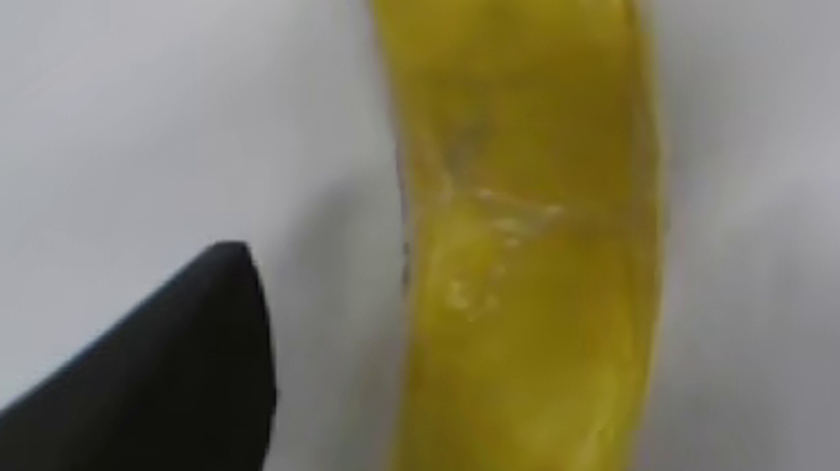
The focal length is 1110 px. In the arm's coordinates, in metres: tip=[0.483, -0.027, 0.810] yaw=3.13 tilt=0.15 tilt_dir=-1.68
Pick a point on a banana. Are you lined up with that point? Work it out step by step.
Banana: at (512, 118)
Going straight down, the gripper lands at: (569, 296)
Error right in the image ≈ -0.006 m
Error up in the image ≈ 0.021 m
Image right, in the arm's axes = (cos(yaw), sin(yaw)) = (cos(3.13), sin(3.13)) = (-1.000, 0.012)
Image up, in the arm's axes = (-sin(yaw), cos(yaw)) = (-0.012, -1.000)
Move = error right × image right + error up × image up = -0.006 × (-1.000, 0.012) + 0.021 × (-0.012, -1.000) = (0.006, -0.021) m
New position = tip + move = (0.483, -0.027) + (0.006, -0.021) = (0.489, -0.048) m
Distance to move = √(0.006² + (-0.021)²) = 0.022 m
Lined up (within 0.02 m)? 0.022 ≥ 0.02, so no
